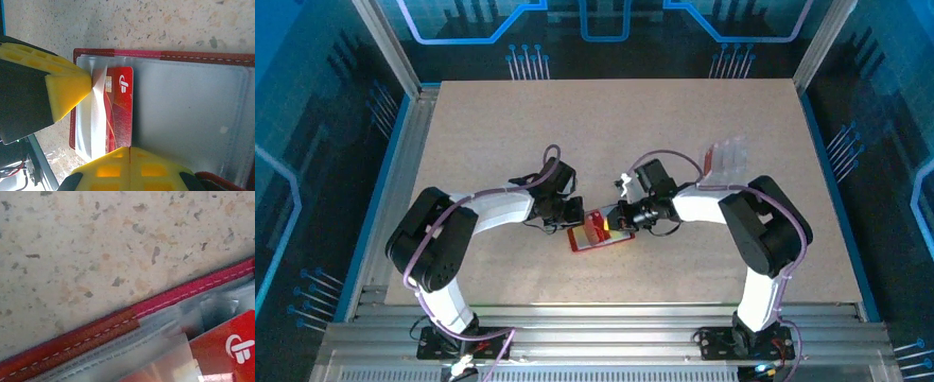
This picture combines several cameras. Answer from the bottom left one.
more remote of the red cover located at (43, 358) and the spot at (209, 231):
The spot at (209, 231)
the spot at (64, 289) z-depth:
8.6 centimetres
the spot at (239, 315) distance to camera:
9.9 centimetres
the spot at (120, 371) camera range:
8.8 centimetres
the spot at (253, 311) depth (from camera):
10.1 centimetres
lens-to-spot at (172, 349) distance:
9.2 centimetres
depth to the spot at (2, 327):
8.0 centimetres
